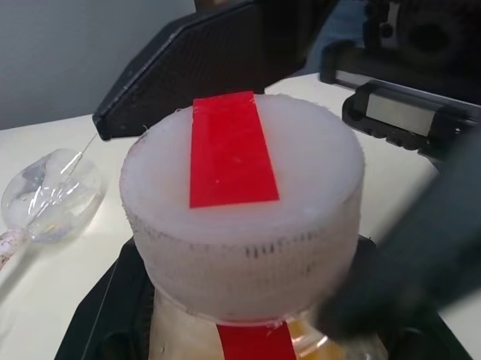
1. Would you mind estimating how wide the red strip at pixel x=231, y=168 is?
About 1.3 centimeters.
